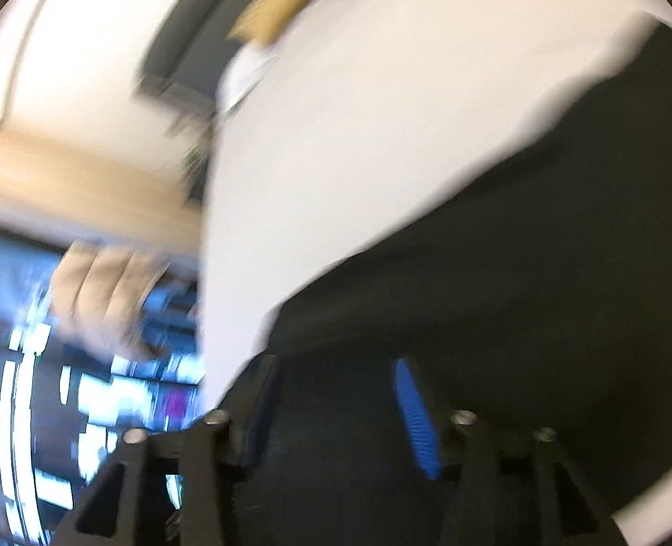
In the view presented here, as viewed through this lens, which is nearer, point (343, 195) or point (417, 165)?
point (417, 165)

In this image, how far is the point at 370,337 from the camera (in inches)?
7.32

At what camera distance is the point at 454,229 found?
0.562 feet

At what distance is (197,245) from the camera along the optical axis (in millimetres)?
1523

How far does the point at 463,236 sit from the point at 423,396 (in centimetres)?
10.8

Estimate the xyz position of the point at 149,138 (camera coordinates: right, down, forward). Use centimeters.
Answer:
(-116.4, -85.4, 141.5)

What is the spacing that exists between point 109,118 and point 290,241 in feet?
5.99

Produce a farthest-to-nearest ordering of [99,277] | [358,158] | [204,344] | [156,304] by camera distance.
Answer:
[156,304] > [99,277] > [204,344] > [358,158]

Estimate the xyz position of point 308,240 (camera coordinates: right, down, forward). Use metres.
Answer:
(-0.028, -0.034, 0.297)

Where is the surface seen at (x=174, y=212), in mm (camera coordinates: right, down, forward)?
(-936, -357, 1490)

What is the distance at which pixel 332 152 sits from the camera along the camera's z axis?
12.28 inches

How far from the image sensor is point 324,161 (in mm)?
320

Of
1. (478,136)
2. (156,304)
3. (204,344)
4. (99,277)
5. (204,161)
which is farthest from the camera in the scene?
(204,161)

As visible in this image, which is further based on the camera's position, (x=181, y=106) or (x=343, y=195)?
(x=181, y=106)

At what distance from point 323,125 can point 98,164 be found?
1.73 metres

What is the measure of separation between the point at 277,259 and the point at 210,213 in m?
0.45

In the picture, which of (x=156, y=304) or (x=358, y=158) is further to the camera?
(x=156, y=304)

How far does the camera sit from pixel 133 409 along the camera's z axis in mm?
1968

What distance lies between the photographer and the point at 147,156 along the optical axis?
1.50 metres

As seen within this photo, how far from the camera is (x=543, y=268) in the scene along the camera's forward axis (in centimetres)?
12.4

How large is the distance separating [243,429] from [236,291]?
1.178 feet

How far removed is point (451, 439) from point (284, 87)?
707 millimetres

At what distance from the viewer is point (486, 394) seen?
0.12 metres
